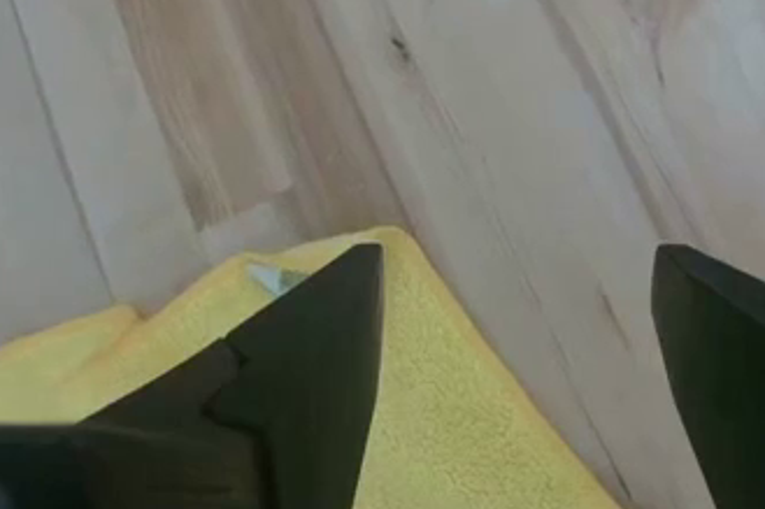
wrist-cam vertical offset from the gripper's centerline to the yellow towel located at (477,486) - down: 14.2 centimeters
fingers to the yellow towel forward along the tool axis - 10.1 centimeters
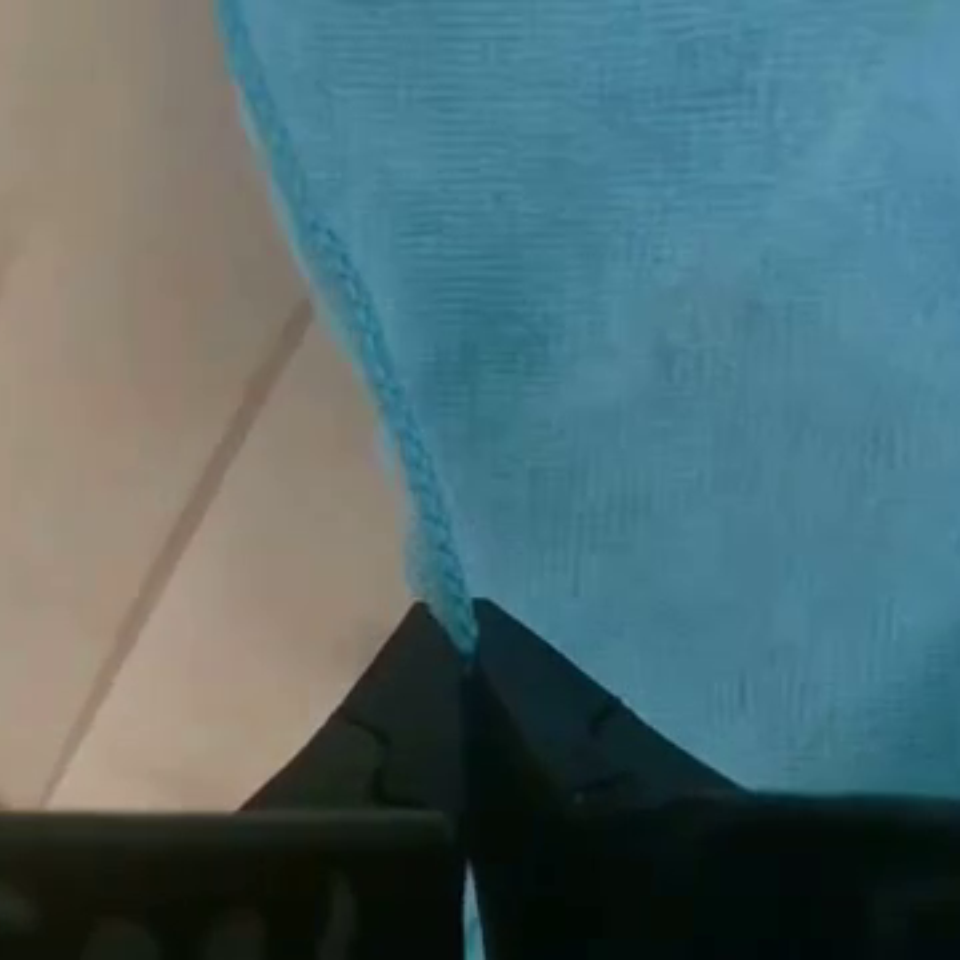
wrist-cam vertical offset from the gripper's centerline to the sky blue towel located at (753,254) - up: 4.4 centimeters
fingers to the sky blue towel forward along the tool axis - 2.6 centimeters
